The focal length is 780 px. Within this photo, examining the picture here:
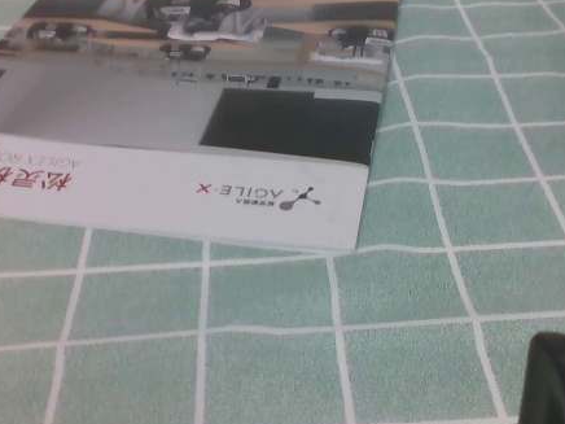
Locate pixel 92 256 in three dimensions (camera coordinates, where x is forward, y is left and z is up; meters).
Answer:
(0.312, 0.075, -0.018)

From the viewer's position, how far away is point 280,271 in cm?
30.3

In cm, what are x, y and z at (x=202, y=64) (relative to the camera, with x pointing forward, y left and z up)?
(42.0, 4.2, 7.9)

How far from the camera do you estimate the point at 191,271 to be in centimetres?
30.4

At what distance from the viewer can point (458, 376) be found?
0.26 meters

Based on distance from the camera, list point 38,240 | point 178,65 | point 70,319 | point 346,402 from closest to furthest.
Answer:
point 346,402 → point 70,319 → point 38,240 → point 178,65

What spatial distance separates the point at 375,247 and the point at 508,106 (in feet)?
0.40

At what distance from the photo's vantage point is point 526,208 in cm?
32.9

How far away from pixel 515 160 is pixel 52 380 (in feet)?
0.71

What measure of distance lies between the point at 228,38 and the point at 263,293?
0.639 ft

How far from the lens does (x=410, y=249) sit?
0.31m

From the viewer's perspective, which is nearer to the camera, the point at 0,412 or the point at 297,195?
the point at 0,412

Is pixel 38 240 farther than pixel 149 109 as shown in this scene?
No

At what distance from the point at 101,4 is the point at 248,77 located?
0.405ft

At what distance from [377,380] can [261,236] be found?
3.25 inches

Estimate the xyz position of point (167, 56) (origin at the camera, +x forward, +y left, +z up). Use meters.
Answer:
(0.427, 0.062, 0.084)

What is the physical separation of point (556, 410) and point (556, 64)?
0.35 metres

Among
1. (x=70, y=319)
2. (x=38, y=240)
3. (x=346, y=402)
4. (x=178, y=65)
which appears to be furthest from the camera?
(x=178, y=65)

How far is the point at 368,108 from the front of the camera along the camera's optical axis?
1.260 feet

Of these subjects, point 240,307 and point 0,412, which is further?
point 240,307

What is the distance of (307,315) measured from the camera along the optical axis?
0.29 m

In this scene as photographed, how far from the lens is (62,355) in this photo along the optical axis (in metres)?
0.28

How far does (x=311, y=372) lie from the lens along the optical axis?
10.49 inches
